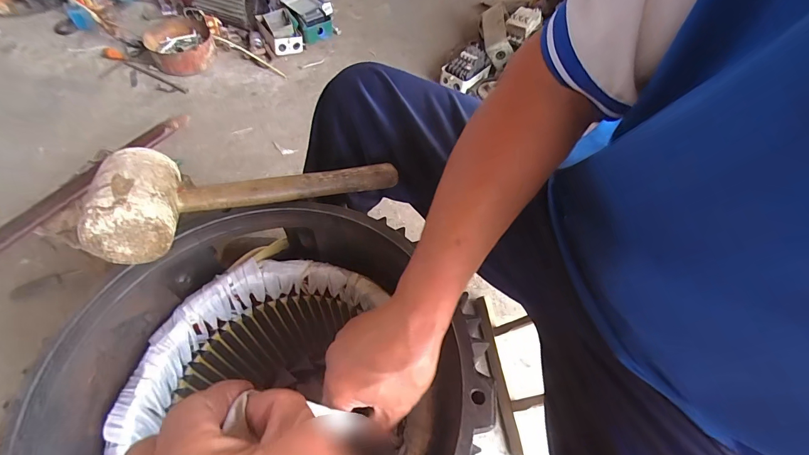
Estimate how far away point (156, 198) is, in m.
0.337
